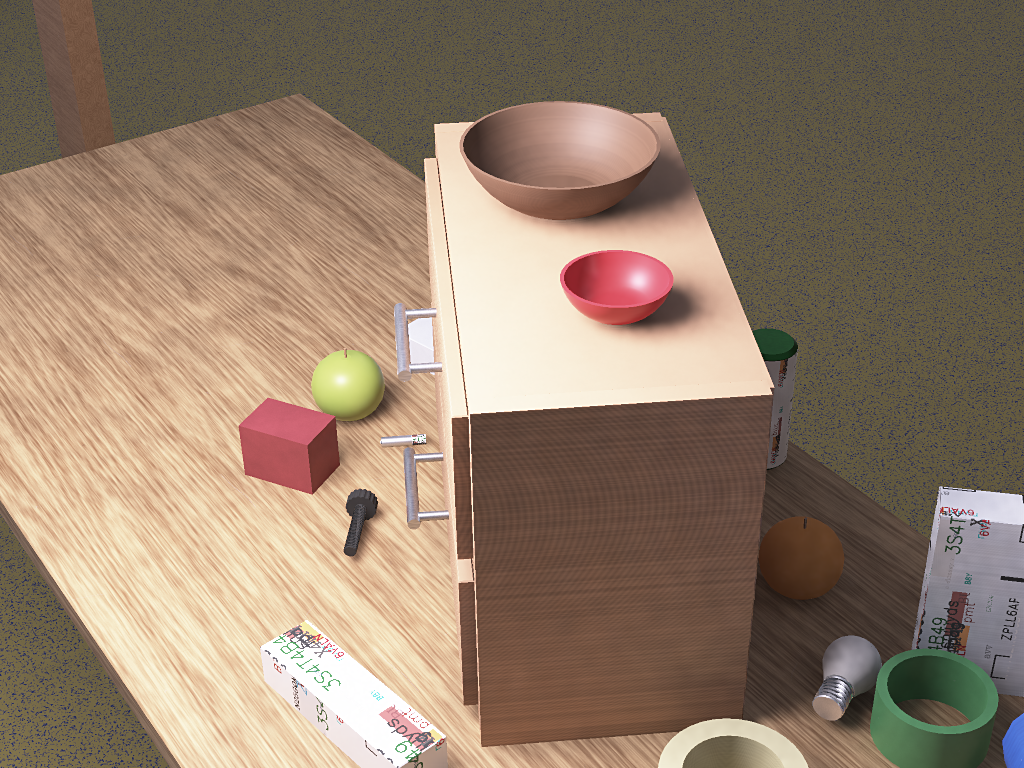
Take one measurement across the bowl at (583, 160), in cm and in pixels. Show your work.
True size: about 15.5 cm
Edge pixels: (464, 160), (654, 160)
Apparent size = 654 - 464 = 190 px
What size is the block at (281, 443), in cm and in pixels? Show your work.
True size: about 9.9 cm
Edge pixels: (239, 432), (338, 459)
Apparent size = sqrt((338 - 239)^2 + (459 - 432)^2) = 103 px
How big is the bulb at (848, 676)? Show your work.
True size: about 6.9 cm
Edge pixels: (838, 718), (858, 637)
Apparent size = sqrt((858 - 838)^2 + (718 - 637)^2) = 83 px
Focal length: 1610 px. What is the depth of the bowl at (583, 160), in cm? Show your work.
Depth = focal length * true size / apparent size = 1610 * 15.5 / 190 = 131.3 cm
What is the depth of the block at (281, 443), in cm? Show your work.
Depth = focal length * true size / apparent size = 1610 * 9.9 / 103 = 154.7 cm
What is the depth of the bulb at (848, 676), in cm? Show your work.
Depth = focal length * true size / apparent size = 1610 * 6.9 / 83 = 133.8 cm
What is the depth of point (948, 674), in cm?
127.6
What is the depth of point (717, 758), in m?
1.217
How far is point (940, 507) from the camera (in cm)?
122.3
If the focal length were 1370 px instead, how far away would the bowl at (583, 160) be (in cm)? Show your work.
Depth = focal length * true size / apparent size = 1370 * 15.5 / 190 = 111.8 cm
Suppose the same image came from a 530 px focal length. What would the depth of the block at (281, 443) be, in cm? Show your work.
Depth = focal length * true size / apparent size = 530 * 9.9 / 103 = 50.9 cm
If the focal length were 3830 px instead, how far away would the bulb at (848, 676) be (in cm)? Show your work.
Depth = focal length * true size / apparent size = 3830 * 6.9 / 83 = 318.4 cm
